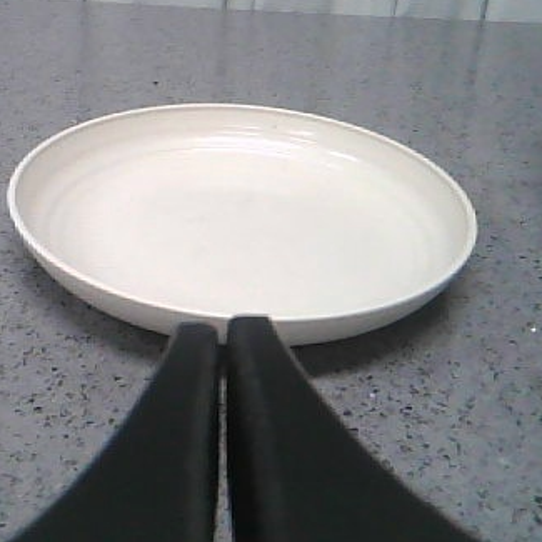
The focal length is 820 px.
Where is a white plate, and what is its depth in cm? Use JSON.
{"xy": [212, 214], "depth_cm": 37.7}
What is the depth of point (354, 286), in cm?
33.0
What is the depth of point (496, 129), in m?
0.52
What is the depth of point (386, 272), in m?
0.34
